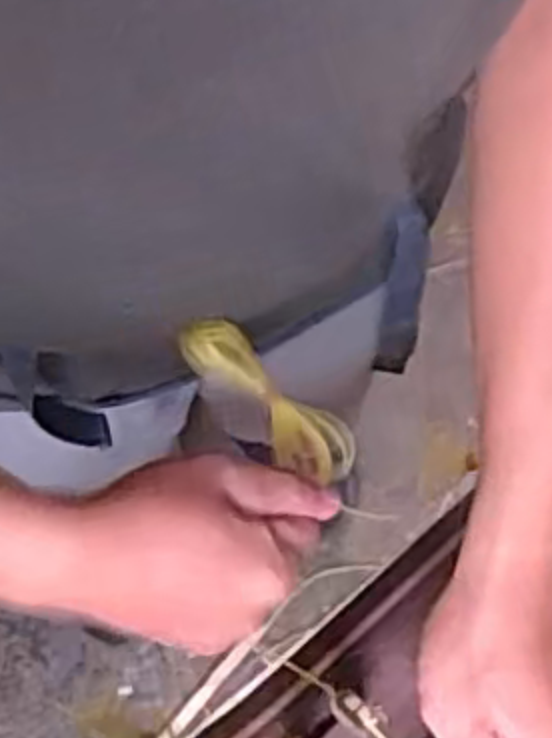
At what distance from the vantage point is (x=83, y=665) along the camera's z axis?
1.435 meters

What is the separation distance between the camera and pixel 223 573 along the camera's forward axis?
47.2 cm

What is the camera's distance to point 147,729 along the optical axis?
1410mm

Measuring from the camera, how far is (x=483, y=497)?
459mm

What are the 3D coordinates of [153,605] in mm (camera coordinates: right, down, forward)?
(-52, 100, 472)

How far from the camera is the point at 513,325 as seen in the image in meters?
0.456

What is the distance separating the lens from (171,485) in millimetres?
469

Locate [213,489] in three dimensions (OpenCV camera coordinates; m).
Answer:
(-0.027, 0.051, 0.474)

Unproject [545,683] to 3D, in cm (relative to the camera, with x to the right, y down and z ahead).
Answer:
(10.7, 12.5, 44.9)

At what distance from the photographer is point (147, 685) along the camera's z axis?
142.7 centimetres

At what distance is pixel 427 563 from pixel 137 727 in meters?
0.972

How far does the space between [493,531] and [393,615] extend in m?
0.106

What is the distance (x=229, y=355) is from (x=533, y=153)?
0.179 m

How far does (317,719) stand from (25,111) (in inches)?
12.68

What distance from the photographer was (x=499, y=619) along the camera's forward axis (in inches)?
17.83

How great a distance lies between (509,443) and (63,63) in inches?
9.72

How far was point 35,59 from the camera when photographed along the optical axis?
0.932 feet
